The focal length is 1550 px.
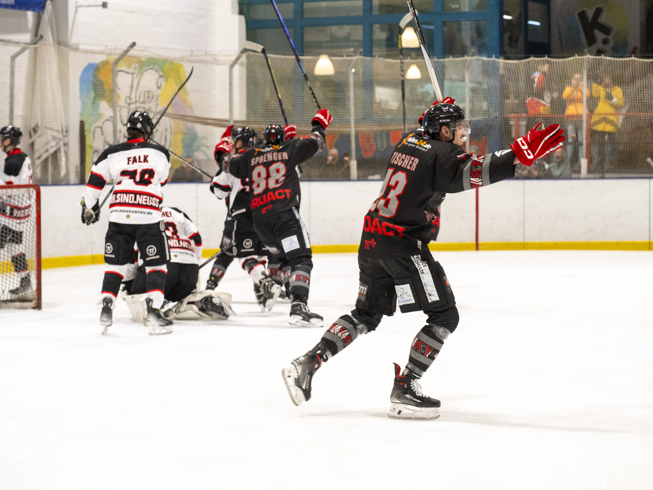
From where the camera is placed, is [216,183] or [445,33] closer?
[216,183]

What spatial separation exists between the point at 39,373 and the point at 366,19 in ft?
68.9

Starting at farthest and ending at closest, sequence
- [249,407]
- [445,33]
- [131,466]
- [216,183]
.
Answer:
[445,33]
[216,183]
[249,407]
[131,466]

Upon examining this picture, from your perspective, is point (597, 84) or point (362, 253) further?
point (597, 84)

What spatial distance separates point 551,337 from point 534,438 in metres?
3.87

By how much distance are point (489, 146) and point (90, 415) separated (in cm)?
1396

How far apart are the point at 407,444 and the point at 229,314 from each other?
581 cm

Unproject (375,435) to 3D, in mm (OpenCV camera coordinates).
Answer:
(178, 689, 5603)

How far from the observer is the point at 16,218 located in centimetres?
1350

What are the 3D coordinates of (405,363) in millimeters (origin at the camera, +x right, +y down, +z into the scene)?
(414, 620, 8128)

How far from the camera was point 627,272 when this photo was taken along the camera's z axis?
15438 mm

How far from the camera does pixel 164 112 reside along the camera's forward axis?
13084 mm

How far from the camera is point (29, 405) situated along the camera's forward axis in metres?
6.46

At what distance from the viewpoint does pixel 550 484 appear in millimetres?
4568

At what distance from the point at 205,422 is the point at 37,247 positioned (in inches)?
254

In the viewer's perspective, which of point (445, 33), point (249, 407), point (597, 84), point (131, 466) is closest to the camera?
point (131, 466)

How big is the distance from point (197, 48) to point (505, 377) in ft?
60.8

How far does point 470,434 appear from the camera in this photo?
5606mm

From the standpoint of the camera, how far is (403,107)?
48.2ft

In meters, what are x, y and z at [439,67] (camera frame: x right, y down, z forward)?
(1.45, -2.27, 19.78)

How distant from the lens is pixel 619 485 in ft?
15.0

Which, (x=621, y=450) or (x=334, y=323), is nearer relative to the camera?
(x=621, y=450)

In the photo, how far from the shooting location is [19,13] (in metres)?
20.7
